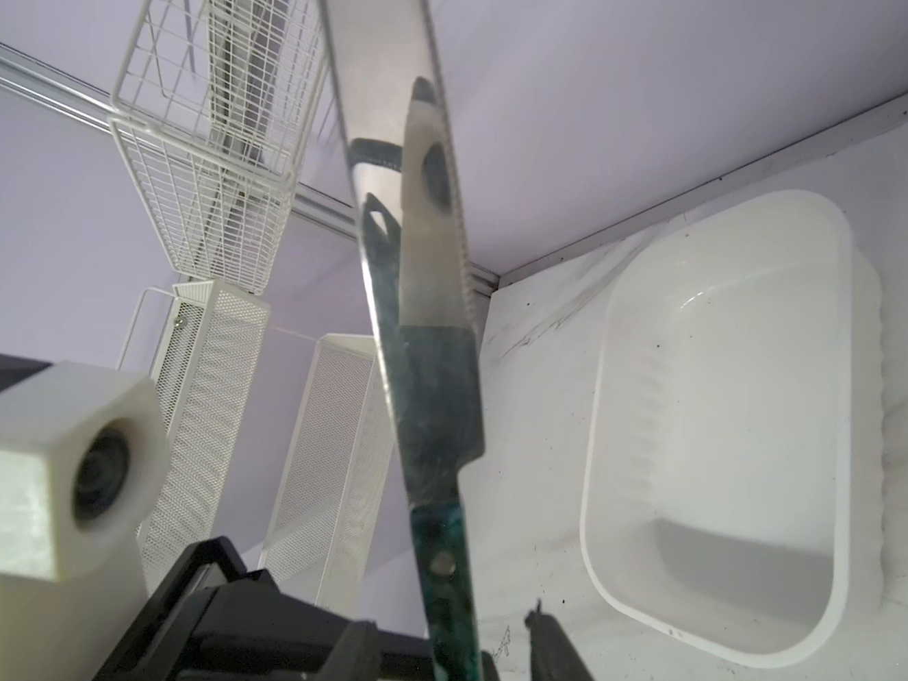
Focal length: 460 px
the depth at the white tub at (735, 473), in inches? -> 12.3 in
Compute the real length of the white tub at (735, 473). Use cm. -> 24.3 cm
